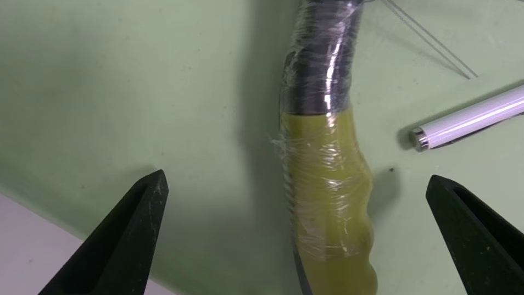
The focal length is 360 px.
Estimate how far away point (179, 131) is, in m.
0.127
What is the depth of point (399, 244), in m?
0.149
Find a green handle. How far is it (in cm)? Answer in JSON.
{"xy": [333, 217], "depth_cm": 11.2}
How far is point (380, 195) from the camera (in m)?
0.140
